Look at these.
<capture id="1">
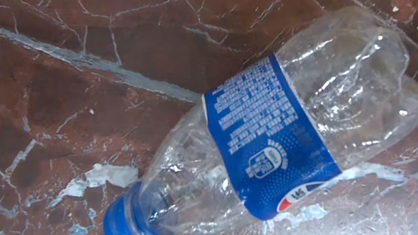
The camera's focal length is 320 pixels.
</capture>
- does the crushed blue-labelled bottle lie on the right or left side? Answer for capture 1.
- Right.
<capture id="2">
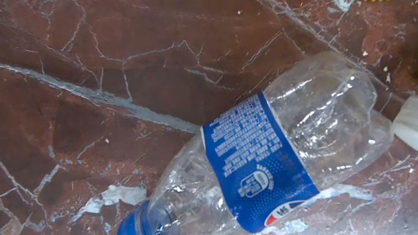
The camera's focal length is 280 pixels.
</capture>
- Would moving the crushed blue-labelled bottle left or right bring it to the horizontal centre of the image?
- Left.
